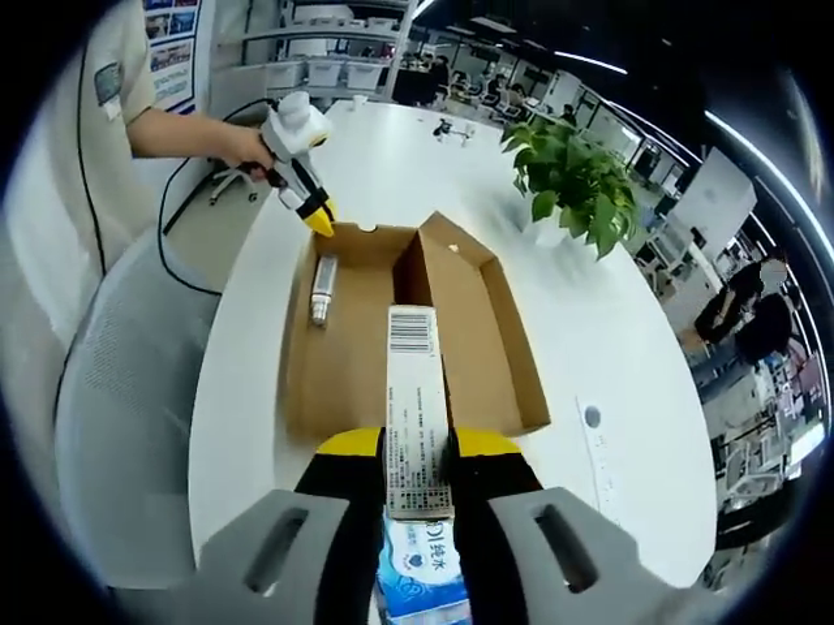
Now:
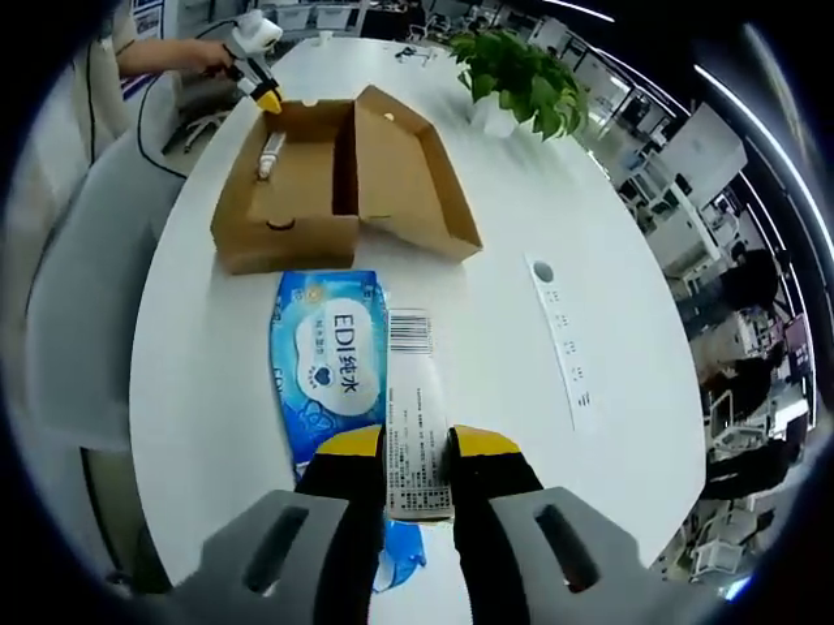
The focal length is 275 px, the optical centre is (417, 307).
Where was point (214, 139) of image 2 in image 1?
[251, 243]
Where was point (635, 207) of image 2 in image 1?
[653, 271]
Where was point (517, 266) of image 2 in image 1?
[572, 417]
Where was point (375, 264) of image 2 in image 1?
hidden
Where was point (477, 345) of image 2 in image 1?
hidden
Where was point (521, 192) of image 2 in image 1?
[575, 322]
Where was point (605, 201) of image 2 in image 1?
[642, 304]
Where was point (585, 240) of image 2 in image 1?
[628, 364]
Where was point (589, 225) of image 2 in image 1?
[631, 344]
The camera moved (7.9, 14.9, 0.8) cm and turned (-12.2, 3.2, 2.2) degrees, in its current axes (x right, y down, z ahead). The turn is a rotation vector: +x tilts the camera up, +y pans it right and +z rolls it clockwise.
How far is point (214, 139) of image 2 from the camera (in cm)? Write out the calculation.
Match in image 1: (251, 243)
Lens distortion: too large to triangulate
Estimated depth ≈ 36.4 cm
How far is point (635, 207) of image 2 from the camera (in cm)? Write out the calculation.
Match in image 1: (653, 271)
Lens distortion: too large to triangulate
Estimated depth ≈ 228.9 cm
